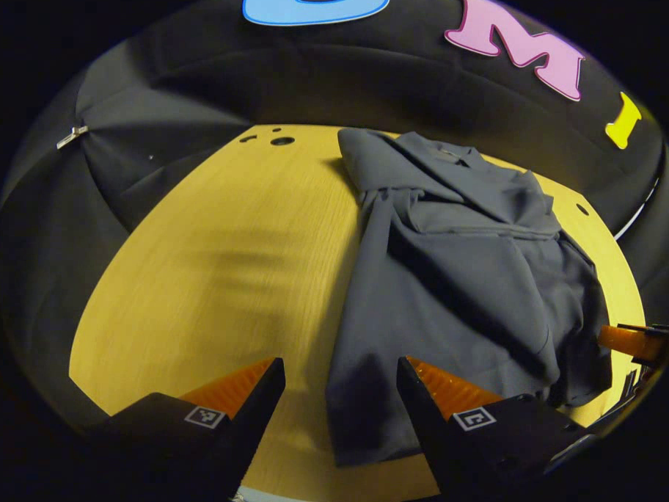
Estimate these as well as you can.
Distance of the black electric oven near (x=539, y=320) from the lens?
Not found.
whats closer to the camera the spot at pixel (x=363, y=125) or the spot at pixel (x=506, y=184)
The spot at pixel (x=506, y=184).
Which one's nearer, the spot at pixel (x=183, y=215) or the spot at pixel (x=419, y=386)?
The spot at pixel (x=419, y=386).
